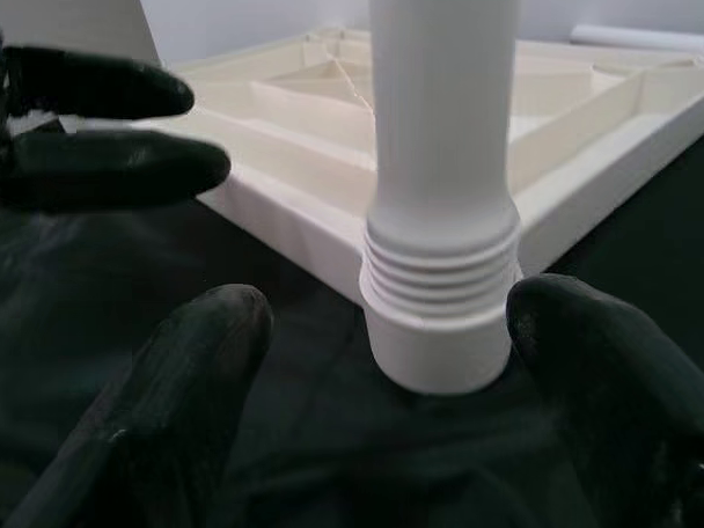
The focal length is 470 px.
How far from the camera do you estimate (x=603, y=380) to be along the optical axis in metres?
0.068

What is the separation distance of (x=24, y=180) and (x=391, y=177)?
0.117 m

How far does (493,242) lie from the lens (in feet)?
0.377

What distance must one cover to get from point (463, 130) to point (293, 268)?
0.418ft

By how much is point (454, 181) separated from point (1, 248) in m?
0.298

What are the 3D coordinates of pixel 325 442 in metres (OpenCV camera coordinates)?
(-0.008, 0.052, 0.136)

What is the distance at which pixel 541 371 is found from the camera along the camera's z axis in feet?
0.290

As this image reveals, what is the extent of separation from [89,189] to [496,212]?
5.06 inches

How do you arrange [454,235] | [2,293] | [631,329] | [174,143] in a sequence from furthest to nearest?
[2,293] → [174,143] → [454,235] → [631,329]

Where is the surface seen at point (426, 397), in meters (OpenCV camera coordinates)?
(0.023, 0.041, 0.142)

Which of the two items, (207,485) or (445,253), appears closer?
(207,485)

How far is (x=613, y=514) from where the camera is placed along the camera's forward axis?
66 millimetres

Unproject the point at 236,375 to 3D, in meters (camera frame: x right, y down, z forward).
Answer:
(-0.019, 0.019, 0.078)

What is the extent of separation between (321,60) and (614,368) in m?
0.481

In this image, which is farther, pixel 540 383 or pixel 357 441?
pixel 357 441

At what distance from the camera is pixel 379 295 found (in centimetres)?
13.1

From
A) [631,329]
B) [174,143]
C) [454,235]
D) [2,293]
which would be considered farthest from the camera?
[2,293]

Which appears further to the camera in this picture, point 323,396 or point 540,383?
point 323,396

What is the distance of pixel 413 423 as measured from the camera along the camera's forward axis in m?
0.137

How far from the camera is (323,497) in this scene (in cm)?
12.6

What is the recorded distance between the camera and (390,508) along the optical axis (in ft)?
0.398

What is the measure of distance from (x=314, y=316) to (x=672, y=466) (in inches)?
5.27

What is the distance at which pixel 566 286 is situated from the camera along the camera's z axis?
0.086 meters
